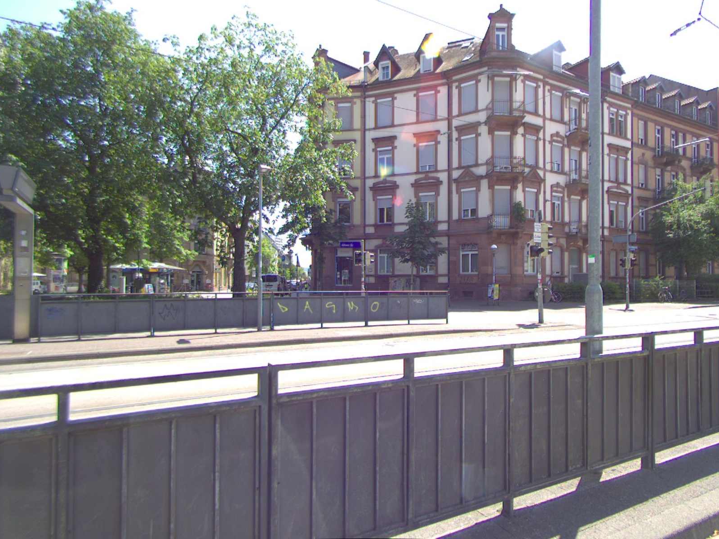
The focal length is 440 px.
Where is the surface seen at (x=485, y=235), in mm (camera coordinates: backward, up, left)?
(-29815, 2201, -8576)

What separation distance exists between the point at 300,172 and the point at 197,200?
5495 millimetres

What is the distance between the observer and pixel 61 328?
9681mm

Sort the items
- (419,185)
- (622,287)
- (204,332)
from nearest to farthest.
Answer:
(204,332), (622,287), (419,185)

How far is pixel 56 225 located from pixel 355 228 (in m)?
20.4

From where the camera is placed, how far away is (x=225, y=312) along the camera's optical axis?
11304mm

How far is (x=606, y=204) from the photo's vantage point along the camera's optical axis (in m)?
34.8

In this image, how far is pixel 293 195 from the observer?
64.1 ft

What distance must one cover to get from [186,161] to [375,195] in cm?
1764

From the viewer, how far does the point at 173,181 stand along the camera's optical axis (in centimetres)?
1747

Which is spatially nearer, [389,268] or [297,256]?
[297,256]

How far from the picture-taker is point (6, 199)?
27.0 ft

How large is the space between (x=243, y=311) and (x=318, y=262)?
775 inches

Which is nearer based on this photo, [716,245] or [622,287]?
[622,287]

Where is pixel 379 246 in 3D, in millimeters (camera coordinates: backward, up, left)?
(-34585, 1752, -1584)

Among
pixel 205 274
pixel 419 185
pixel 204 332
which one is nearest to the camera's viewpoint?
pixel 204 332

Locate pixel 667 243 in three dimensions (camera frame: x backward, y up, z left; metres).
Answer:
(-35.02, 2.01, -24.91)

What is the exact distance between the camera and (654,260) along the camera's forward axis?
127ft

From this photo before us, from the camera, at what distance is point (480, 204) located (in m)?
30.1

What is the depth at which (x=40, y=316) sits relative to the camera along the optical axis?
9.54m

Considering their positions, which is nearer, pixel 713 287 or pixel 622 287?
pixel 622 287

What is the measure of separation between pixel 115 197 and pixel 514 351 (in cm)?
1831

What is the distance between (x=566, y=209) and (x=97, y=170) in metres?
29.9
